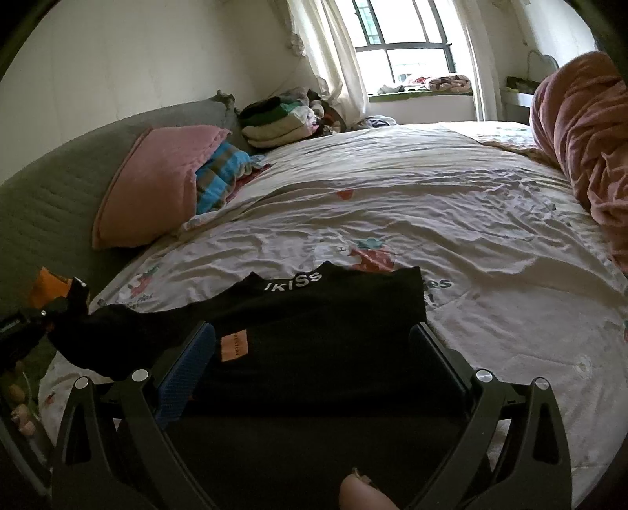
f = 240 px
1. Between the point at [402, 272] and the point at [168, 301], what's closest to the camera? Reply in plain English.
Comparing how far the point at [402, 272] and the point at [168, 301] are from the camera, the nearer is the point at [402, 272].
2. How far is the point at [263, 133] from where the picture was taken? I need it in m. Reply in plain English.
The point at [263, 133] lies at roughly 1.61 m from the camera.
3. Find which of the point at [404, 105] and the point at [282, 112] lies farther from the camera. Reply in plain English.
Of the point at [404, 105] and the point at [282, 112], the one with the larger depth is the point at [404, 105].
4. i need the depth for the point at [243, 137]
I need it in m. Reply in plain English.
The z-distance from the camera to the point at [243, 137] is 1.62 m.
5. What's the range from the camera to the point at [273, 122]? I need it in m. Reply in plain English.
The camera is separated from the point at [273, 122] by 1.56 m.
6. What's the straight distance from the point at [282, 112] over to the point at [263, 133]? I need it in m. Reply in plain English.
Straight-line distance, the point at [282, 112] to the point at [263, 133]: 0.22 m.
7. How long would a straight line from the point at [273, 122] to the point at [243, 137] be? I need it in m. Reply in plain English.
Measured point to point, the point at [273, 122] and the point at [243, 137] are 0.26 m apart.
